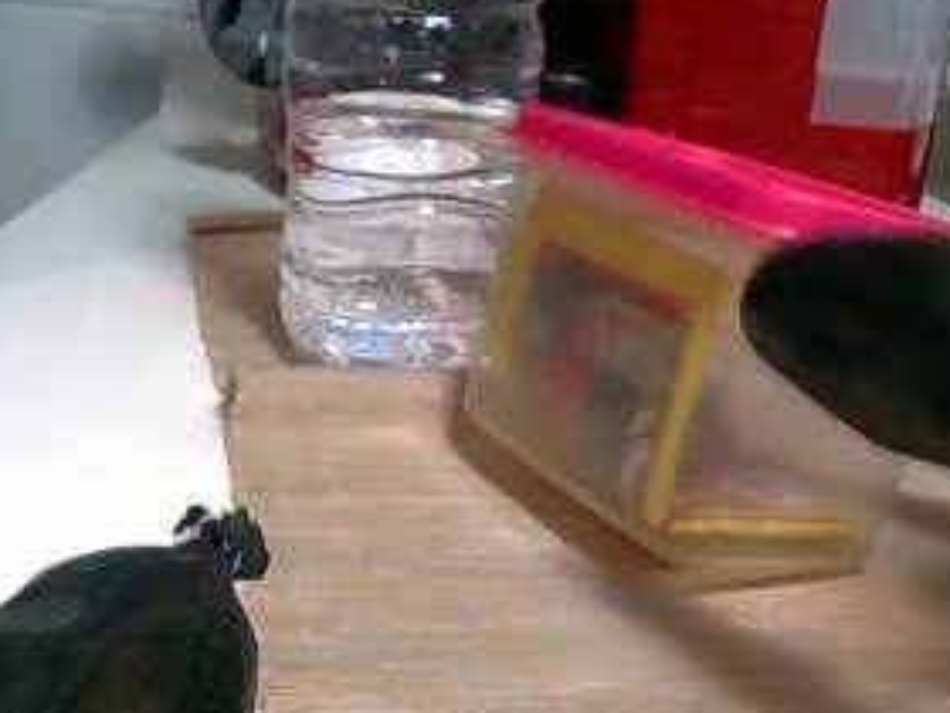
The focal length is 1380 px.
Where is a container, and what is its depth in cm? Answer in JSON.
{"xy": [622, 381], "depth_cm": 24.6}
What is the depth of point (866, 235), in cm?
17.8
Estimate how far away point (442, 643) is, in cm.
21.5
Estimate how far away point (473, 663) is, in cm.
21.0
